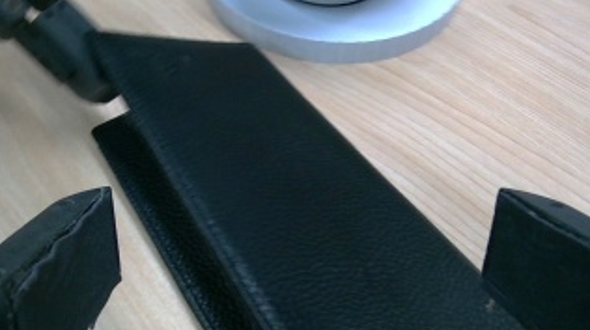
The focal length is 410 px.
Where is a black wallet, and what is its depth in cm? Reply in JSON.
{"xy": [346, 312], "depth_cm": 13.6}
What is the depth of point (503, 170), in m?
0.193
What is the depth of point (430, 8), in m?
0.237
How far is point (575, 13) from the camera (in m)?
0.255
